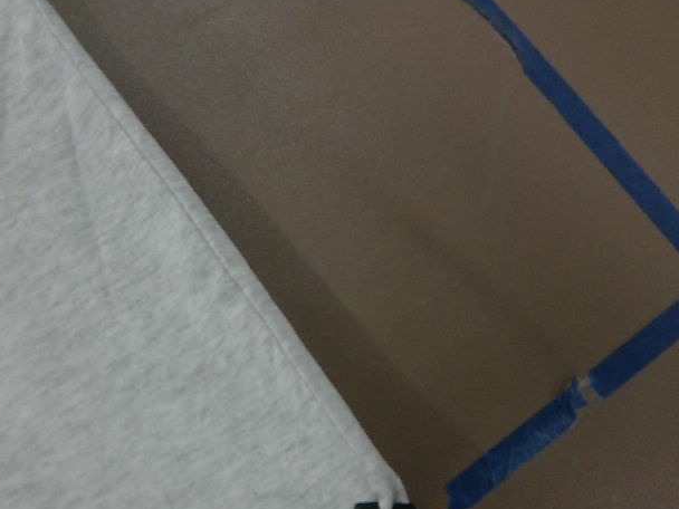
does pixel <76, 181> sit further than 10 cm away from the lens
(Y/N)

Y

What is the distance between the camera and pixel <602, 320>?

17.5 cm

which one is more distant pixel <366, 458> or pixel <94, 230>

pixel <94, 230>

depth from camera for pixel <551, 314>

17.5 cm

